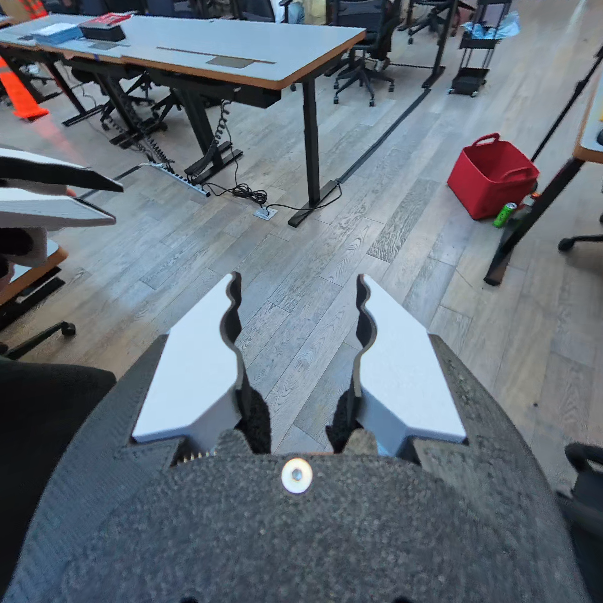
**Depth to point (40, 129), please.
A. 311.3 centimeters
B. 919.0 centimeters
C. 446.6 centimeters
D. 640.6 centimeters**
A.

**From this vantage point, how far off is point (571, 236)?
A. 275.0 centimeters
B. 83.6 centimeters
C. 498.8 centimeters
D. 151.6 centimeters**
D.

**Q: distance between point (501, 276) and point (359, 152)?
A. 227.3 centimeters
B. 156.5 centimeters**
B.

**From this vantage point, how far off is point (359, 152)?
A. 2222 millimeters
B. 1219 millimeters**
A.

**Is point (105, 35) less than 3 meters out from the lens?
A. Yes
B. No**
A.

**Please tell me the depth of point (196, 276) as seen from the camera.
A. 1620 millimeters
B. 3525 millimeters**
A.

